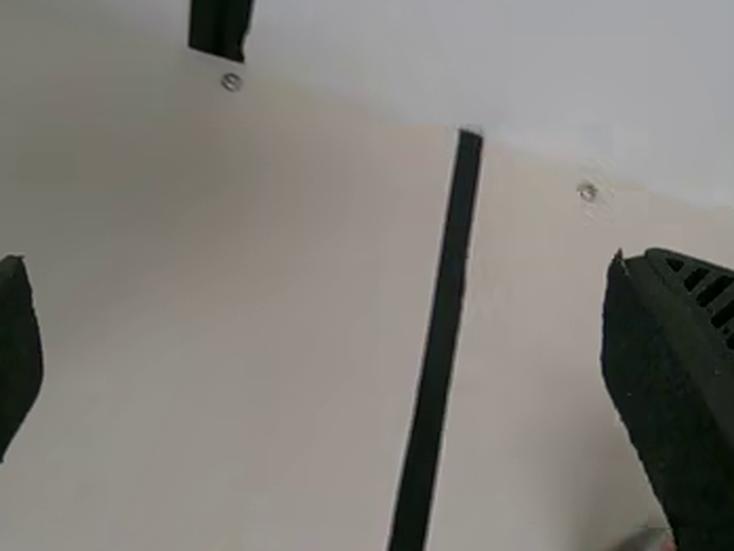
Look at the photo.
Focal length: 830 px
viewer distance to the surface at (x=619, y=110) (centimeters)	53
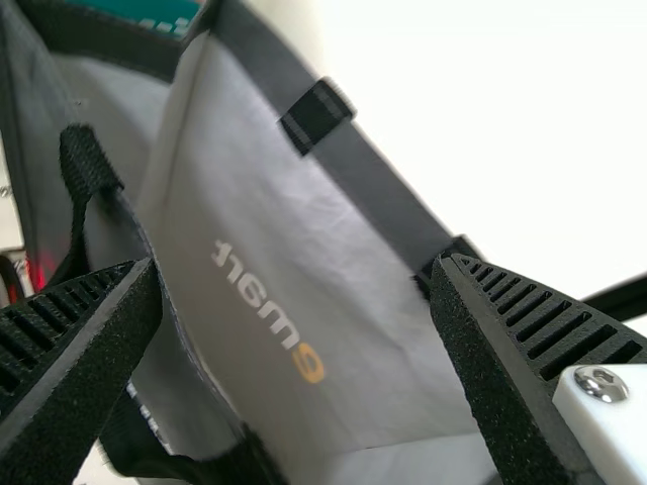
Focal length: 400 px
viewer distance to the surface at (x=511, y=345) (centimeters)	8
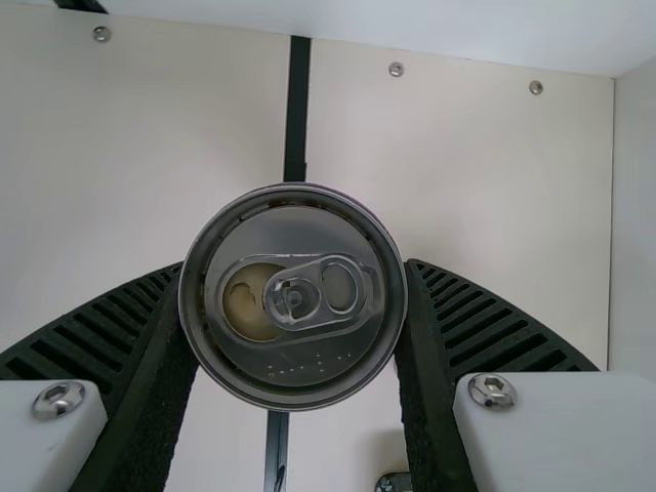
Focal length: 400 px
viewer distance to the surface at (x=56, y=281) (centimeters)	32
